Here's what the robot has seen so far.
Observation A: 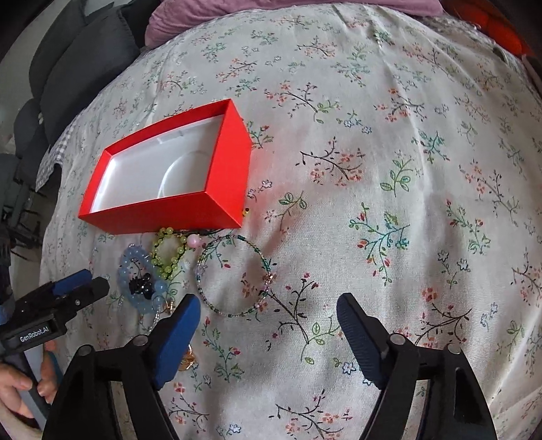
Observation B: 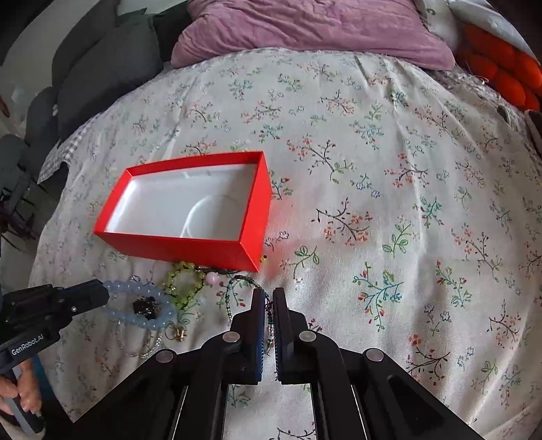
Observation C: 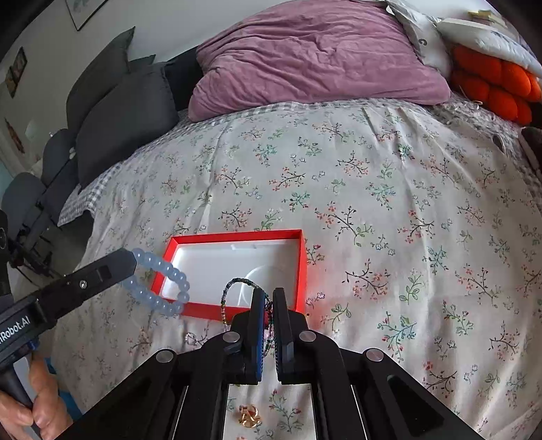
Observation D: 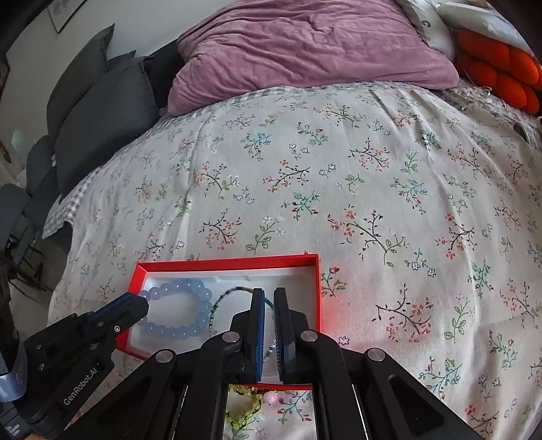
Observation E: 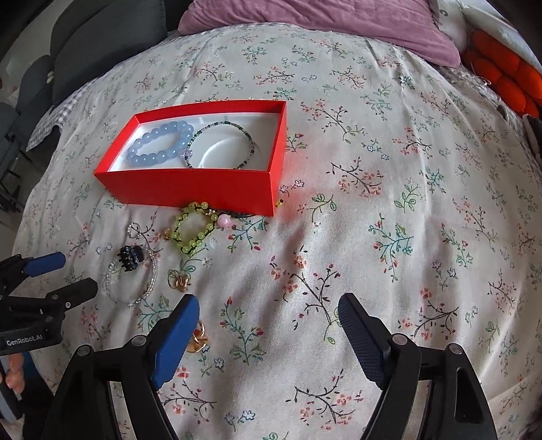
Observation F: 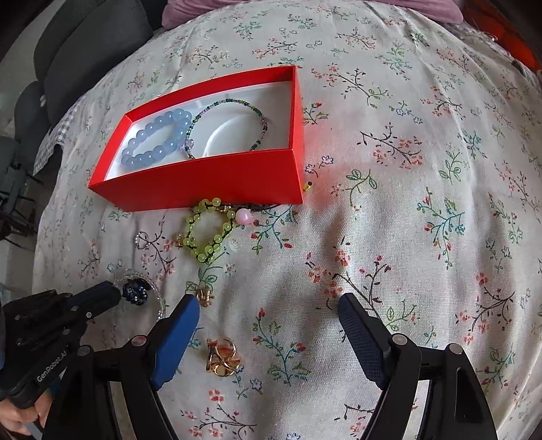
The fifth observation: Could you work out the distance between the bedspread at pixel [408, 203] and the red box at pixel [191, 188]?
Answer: Around 19.7 centimeters.
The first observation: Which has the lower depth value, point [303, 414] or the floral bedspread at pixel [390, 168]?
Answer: That would be point [303, 414].
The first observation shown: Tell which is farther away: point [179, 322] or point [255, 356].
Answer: Point [255, 356] sits farther back.
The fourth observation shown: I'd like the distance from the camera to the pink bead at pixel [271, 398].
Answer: I'd say 13.0 centimeters.
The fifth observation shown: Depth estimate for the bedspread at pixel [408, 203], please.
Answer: Roughly 17.9 centimeters from the viewpoint.
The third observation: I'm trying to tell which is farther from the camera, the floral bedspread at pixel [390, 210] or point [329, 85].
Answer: Point [329, 85] is farther.
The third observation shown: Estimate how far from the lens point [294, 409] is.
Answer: 15.2 centimeters from the camera.
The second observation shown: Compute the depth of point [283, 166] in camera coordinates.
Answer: Roughly 24.1 centimeters.
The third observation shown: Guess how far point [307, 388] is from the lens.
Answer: That's 16.4 centimeters.
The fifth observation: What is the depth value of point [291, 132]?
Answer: Point [291, 132] sits about 23.0 centimeters away.
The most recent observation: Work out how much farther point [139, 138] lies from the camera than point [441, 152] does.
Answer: It's 3.4 centimeters deeper.
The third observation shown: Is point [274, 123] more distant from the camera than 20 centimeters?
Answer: Yep
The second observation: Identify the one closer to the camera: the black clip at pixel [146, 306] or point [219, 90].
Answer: The black clip at pixel [146, 306] is closest.
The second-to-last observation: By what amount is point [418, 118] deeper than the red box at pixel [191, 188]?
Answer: Around 6.5 centimeters, I think.
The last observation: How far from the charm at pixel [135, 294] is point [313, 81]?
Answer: I'd say 26.1 centimeters.
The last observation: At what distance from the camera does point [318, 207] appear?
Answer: It's about 14.3 centimeters away.
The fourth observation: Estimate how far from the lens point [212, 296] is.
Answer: Close to 16.6 centimeters.
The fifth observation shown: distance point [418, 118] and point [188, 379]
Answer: Around 39.8 centimeters.
